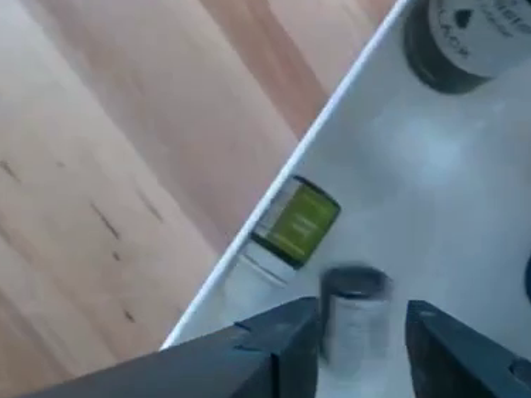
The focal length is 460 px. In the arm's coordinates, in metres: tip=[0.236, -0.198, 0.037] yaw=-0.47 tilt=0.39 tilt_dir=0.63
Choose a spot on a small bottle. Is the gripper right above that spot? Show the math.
Small bottle: at (356, 312)
Spot straight below the gripper: (340, 299)
Error right in the picture ≈ 0.005 m
Error up in the picture ≈ -0.003 m
Picture right, in the arm's axes = (cos(yaw), sin(yaw)) = (cos(-0.47), sin(-0.47)) = (0.892, -0.453)
Picture up, in the arm's axes = (-sin(yaw), cos(yaw)) = (0.453, 0.892)
Move = error right × picture right + error up × picture up = 0.005 × (0.892, -0.453) + (-0.003) × (0.453, 0.892) = (0.003, -0.005) m
Goal = tip + move = (0.236, -0.198) + (0.003, -0.005) = (0.239, -0.203) m
Distance to move = √(0.003² + (-0.005)²) = 0.006 m
Lined up (within 0.02 m)? 0.006 < 0.02, so yes
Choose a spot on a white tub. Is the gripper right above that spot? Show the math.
White tub: at (458, 152)
Spot straight below the gripper: (340, 299)
Error right in the picture ≈ 0.045 m
Error up in the picture ≈ 0.049 m
Picture right, in the arm's axes = (cos(yaw), sin(yaw)) = (cos(-0.47), sin(-0.47)) = (0.892, -0.453)
Picture up, in the arm's axes = (-sin(yaw), cos(yaw)) = (0.453, 0.892)
Move = error right × picture right + error up × picture up = 0.045 × (0.892, -0.453) + 0.049 × (0.453, 0.892) = (0.062, 0.023) m
Goal = tip + move = (0.236, -0.198) + (0.062, 0.023) = (0.298, -0.175) m
Distance to move = √(0.062² + 0.023²) = 0.066 m
Lined up (within 0.02 m)? 0.066 ≥ 0.02, so no
